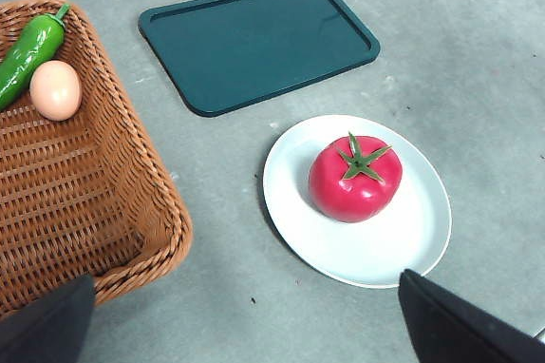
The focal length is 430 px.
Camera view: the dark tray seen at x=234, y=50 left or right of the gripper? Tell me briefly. Measured against the claw, the dark tray lies left.
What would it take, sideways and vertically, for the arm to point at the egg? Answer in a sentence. To aim the arm at the egg, jog it 17.0 centimetres to the left and 1.9 centimetres up.
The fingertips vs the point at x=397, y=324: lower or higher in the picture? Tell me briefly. In the picture, the fingertips appear higher than the point at x=397, y=324.
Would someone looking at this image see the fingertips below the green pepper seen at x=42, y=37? Yes.
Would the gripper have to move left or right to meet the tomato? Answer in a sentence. To line up with the tomato, the gripper must shift right.
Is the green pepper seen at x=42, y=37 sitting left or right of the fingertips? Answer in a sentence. Relative to my fingers, the green pepper is on my left.
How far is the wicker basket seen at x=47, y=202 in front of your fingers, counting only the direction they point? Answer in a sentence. Depth-wise, along the approach, the wicker basket lies in front of the fingers by 23.1 centimetres.
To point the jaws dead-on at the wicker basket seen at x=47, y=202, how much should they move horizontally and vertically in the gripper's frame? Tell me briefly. You'd move 17.1 centimetres to the left and 7.5 centimetres down.
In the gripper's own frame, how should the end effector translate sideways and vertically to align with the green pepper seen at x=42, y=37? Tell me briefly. You'd move 18.6 centimetres to the left and 5.5 centimetres up.
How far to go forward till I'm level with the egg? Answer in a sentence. The approach-axis offset between the TCP and the egg is 27.9 centimetres.
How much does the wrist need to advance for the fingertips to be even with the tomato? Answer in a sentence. Projected onto the approach axis, the distance from the fingertips to the tomato comes to 23.8 centimetres.
